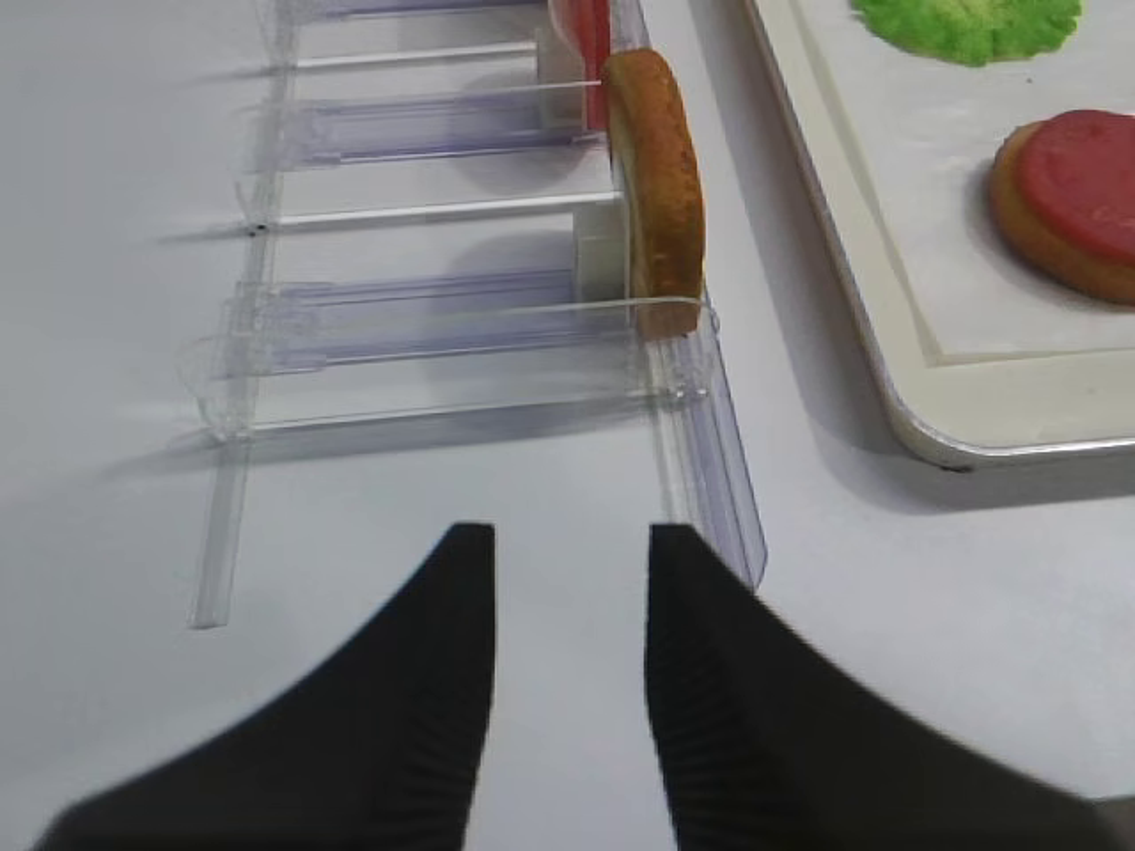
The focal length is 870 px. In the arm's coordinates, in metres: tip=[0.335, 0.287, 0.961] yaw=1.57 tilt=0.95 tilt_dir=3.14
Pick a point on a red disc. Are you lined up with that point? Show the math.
Red disc: at (1077, 160)
Going straight down, the gripper lands at: (573, 775)
Offset right in the image ~ 0.207 m
Offset up in the image ~ 0.222 m
Image right, in the arm's axes = (cos(yaw), sin(yaw)) = (cos(1.57), sin(1.57)) = (0.001, 1.000)
Image up, in the arm's axes = (-sin(yaw), cos(yaw)) = (-1.000, 0.001)
Move = offset right * image right + offset up * image up = 0.207 * (0.001, 1.000) + 0.222 * (-1.000, 0.001) = (-0.222, 0.207) m
Target = tip + move = (0.335, 0.287) + (-0.222, 0.207) = (0.113, 0.494) m
Length of the move = sqrt((-0.222)**2 + 0.207**2) = 0.304 m
Lined up (within 0.02 m)? 0.304 >= 0.02, so no
